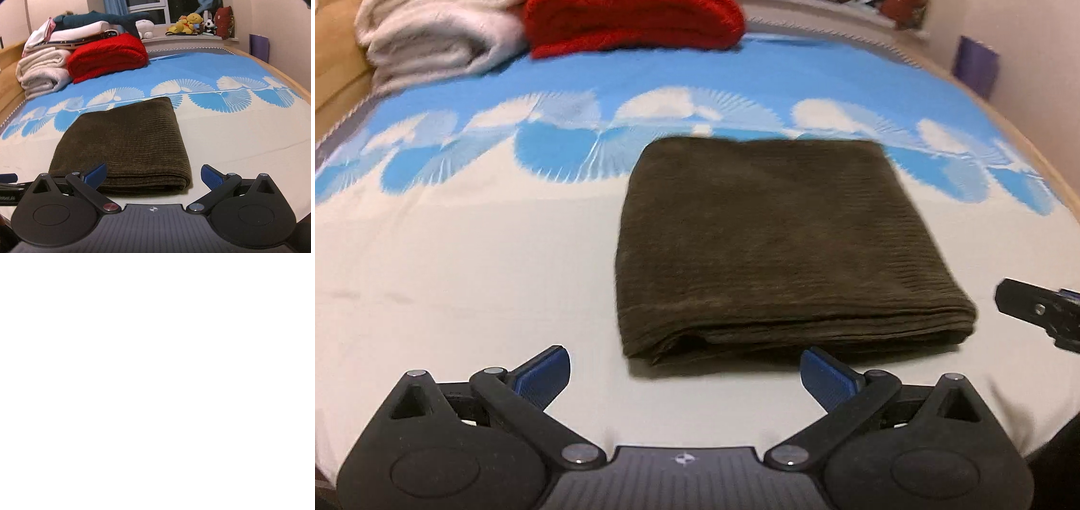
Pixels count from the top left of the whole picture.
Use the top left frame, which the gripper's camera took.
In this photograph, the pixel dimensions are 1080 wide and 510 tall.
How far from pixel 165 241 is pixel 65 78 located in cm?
119.3

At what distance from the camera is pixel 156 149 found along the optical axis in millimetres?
315

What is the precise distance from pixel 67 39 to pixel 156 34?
1092mm

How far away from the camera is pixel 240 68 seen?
29.65 inches

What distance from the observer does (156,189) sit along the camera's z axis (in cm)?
28.4

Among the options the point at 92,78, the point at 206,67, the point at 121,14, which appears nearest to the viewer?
the point at 206,67

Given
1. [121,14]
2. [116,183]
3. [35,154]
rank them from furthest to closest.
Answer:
[121,14] → [35,154] → [116,183]

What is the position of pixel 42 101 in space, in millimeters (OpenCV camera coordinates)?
(-848, -232, 864)

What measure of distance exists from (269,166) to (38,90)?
1.497 metres

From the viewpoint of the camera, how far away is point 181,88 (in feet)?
2.034

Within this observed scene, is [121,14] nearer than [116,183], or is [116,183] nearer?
[116,183]

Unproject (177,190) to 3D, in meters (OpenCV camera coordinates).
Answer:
(0.048, 0.119, 0.276)

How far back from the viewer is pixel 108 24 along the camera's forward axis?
2.879ft

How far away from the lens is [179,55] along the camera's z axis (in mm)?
1052

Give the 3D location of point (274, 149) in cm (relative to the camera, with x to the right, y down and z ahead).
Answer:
(34.0, 4.9, 30.1)

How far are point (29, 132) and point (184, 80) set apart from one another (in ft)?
2.797

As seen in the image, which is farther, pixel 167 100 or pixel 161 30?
pixel 161 30

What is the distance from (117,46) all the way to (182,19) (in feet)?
3.450

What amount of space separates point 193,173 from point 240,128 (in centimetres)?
21.1

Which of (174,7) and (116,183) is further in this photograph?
(174,7)

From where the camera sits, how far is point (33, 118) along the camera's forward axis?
67.5 centimetres

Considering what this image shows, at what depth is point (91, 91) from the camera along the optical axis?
78.0 cm

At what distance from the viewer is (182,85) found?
644mm
